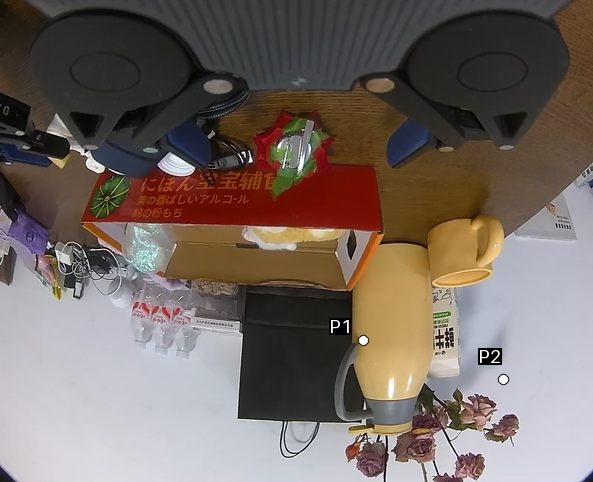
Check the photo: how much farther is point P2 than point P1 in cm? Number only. 14.7
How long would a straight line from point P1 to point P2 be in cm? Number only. 56.4
